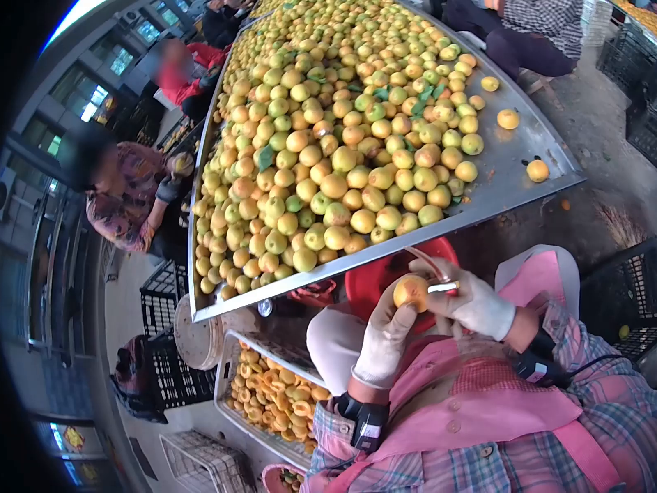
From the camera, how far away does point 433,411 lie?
0.230 metres

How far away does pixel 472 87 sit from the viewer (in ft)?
1.766

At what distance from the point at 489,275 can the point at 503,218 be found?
220 mm

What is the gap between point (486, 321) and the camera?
24.2 centimetres

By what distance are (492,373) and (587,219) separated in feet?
2.743

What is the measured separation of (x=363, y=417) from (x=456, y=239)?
0.676 metres

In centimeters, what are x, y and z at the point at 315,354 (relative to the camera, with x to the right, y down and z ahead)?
(-3.1, 20.7, 45.6)

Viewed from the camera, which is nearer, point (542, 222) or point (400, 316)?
point (400, 316)

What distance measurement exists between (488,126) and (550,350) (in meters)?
0.518

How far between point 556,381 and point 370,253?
386mm

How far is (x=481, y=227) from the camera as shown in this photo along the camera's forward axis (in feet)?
2.411

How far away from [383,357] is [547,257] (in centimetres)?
34.1

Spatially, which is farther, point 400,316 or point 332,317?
point 332,317

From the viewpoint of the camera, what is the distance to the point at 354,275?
699mm

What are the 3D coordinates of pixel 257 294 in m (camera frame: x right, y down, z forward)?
(-0.165, 0.109, 0.559)

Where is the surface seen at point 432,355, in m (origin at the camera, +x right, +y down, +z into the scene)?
(0.187, 0.204, 0.407)

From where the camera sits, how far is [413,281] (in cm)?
28.6

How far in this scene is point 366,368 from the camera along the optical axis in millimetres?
293

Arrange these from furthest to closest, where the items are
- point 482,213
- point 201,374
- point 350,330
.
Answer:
point 201,374 → point 350,330 → point 482,213

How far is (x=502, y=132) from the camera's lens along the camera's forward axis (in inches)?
17.68

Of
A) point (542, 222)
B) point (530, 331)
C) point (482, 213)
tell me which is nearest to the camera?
point (530, 331)

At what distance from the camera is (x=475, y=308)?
0.810ft
